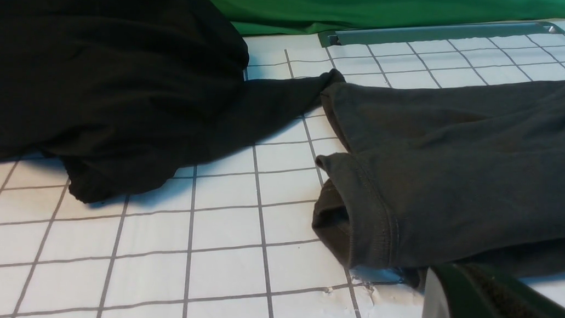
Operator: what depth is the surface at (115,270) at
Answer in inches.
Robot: 11.8in.
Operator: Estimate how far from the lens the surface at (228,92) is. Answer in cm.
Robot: 43.1cm.
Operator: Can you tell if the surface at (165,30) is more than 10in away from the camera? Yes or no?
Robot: Yes.
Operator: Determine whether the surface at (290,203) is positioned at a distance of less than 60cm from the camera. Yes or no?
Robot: Yes.
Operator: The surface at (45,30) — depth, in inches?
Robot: 14.4in.
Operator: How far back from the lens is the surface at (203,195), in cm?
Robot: 36.0cm.
